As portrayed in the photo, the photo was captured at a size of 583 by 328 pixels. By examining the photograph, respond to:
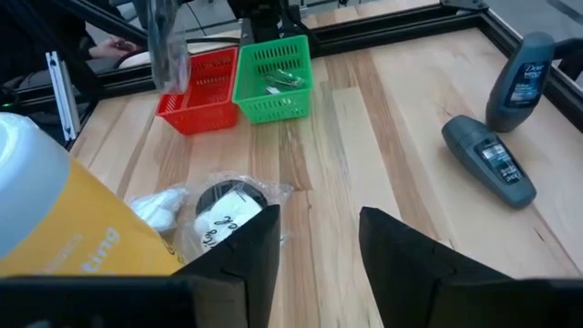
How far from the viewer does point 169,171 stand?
1.396ft

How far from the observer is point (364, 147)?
38.8cm

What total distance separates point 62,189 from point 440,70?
0.49 m

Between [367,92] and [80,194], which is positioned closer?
[80,194]

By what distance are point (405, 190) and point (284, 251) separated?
0.15 metres

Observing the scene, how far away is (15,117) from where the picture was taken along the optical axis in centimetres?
17.2

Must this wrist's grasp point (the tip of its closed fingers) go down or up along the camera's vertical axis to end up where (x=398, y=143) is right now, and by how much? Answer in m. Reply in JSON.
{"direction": "up", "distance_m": 0.047}

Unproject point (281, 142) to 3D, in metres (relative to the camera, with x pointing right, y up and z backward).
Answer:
(-0.016, 0.032, -0.421)

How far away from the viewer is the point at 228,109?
0.43 m

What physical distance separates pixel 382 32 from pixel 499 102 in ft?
0.88

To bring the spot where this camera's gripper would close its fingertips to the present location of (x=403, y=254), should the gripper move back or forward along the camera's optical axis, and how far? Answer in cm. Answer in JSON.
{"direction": "back", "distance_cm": 3.8}

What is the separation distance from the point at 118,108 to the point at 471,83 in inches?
23.78

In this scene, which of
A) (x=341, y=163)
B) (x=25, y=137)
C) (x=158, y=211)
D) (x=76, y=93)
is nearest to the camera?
(x=25, y=137)

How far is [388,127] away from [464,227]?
0.530 ft

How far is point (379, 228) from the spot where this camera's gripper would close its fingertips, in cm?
2.8

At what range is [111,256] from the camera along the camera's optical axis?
19.7 centimetres

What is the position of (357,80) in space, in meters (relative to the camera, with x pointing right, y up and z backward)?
(0.106, 0.137, -0.479)

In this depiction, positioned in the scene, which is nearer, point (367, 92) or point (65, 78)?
point (367, 92)

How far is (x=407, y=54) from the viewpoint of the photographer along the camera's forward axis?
0.50 meters

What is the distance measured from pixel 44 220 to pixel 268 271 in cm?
14.5

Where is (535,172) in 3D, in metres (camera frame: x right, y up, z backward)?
(0.266, -0.008, -0.320)

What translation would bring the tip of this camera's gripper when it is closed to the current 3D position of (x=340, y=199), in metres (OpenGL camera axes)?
(0.045, -0.021, -0.236)

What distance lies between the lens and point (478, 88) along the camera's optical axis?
1.369 feet

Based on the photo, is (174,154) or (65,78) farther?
(65,78)

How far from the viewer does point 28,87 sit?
637mm

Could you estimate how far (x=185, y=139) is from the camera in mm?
464

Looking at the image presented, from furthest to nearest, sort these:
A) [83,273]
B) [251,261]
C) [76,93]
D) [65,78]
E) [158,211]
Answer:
[76,93]
[65,78]
[158,211]
[83,273]
[251,261]
